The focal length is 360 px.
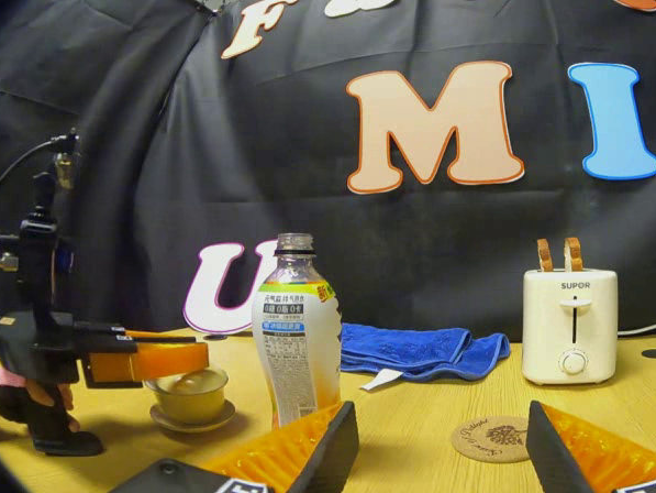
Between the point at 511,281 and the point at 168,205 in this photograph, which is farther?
the point at 168,205

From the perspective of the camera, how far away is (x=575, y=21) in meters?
0.536

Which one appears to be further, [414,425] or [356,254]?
[356,254]

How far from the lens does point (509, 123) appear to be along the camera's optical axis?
620mm

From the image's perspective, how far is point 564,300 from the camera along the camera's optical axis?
34.3 cm

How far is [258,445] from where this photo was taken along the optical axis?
0.107 meters

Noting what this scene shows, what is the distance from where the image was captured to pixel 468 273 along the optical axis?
0.684 meters

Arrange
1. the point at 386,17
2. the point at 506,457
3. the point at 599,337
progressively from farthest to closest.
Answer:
the point at 386,17
the point at 599,337
the point at 506,457

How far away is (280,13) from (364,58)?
522 mm

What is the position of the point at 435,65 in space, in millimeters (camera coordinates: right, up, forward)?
(220, 498, 719)

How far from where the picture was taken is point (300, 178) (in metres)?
0.874

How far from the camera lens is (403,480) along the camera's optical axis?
223 millimetres

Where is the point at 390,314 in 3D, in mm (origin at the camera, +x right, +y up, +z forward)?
(138, -174, 777)

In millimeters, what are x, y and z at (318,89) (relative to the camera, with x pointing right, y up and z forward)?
(-57, 466, 865)

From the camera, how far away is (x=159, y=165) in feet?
3.561

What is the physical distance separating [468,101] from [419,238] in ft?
1.183

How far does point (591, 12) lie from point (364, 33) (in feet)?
2.027

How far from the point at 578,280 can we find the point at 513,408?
7.60 inches

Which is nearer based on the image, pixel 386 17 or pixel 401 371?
pixel 401 371

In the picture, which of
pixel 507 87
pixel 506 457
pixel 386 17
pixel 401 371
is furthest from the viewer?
pixel 386 17

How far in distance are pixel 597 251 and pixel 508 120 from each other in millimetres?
361

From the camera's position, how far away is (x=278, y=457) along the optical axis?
0.100m

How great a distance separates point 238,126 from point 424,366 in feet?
2.987
